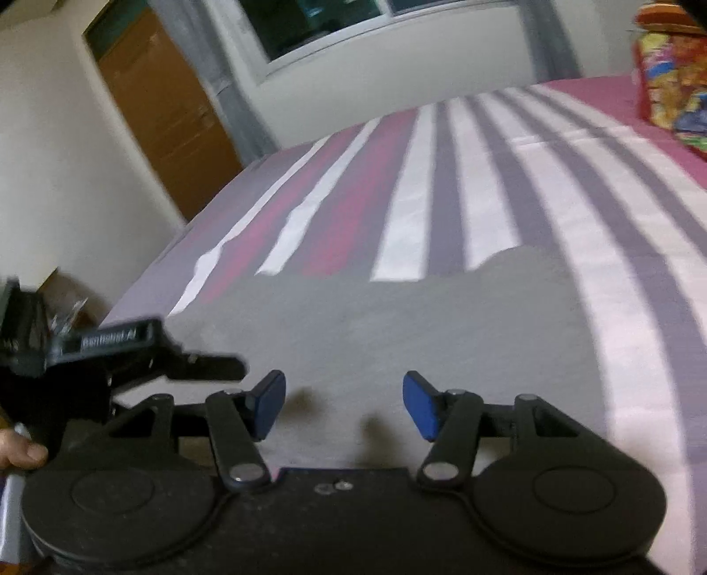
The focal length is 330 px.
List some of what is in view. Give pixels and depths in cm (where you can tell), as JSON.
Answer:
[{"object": "wooden door", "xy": [163, 102], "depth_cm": 174.7}, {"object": "window", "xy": [353, 22]}, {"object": "bed sheet", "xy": [486, 186], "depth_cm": 39.4}]

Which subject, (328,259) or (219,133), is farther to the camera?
(219,133)

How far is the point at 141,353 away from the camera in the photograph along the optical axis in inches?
5.93

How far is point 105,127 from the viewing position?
1722 millimetres

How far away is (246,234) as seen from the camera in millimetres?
608

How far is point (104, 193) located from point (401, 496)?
257.9cm

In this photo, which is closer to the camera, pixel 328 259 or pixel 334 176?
pixel 328 259

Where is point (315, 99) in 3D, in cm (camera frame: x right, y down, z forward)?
(-19.8, -116.7, 168.3)

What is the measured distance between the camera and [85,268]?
1.640 m

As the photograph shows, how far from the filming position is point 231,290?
1.451ft

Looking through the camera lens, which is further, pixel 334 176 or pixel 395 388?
pixel 334 176

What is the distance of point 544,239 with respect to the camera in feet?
0.911

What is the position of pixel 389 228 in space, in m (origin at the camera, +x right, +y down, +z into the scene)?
(0.050, -0.087, 0.404)

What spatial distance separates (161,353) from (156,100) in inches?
97.71

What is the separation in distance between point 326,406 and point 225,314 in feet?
0.721

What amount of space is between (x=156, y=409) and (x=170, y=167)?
104.77 inches

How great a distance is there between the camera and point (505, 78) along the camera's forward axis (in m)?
1.348

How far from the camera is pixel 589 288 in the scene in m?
0.212
